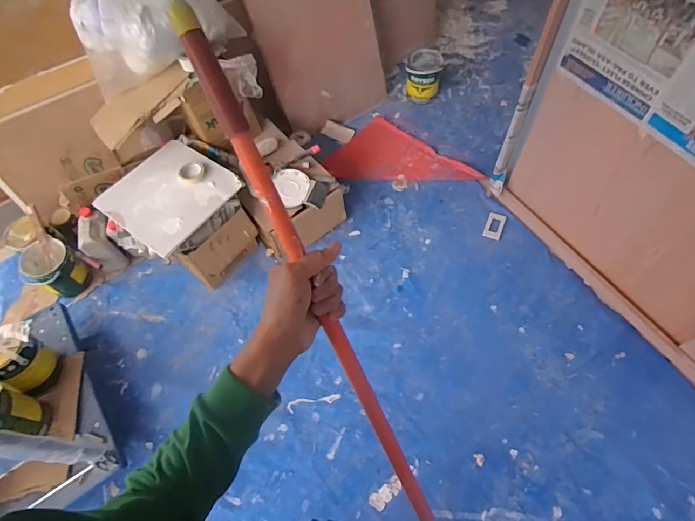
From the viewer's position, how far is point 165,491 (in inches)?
15.56

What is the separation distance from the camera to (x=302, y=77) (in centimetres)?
202.1

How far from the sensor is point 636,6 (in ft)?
3.399

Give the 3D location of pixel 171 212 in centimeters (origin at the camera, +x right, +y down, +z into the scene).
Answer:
(-61.0, -16.6, 150.3)

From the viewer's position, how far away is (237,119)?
40.9 cm

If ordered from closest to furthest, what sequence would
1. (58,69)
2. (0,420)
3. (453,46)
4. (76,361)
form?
(0,420) < (76,361) < (58,69) < (453,46)

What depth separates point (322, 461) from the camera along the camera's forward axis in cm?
140.8

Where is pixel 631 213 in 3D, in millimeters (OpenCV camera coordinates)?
(888, -146, 1357)

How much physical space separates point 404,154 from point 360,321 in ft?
2.782

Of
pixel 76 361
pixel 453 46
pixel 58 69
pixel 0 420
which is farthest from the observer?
pixel 453 46

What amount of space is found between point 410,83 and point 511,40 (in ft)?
2.367

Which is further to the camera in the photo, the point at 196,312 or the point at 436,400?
the point at 196,312

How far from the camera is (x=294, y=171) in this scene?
1713 mm

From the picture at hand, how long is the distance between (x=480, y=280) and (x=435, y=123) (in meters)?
0.909

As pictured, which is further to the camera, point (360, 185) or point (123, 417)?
point (360, 185)

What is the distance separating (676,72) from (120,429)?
1.886 meters

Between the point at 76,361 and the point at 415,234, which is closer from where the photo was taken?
the point at 76,361

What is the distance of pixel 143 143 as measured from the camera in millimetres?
1732

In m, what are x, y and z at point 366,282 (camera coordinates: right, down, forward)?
(0.075, 0.089, 1.736)

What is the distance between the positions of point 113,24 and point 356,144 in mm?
1065

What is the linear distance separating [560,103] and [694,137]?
0.389m

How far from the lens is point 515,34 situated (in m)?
2.370

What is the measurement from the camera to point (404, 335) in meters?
1.609
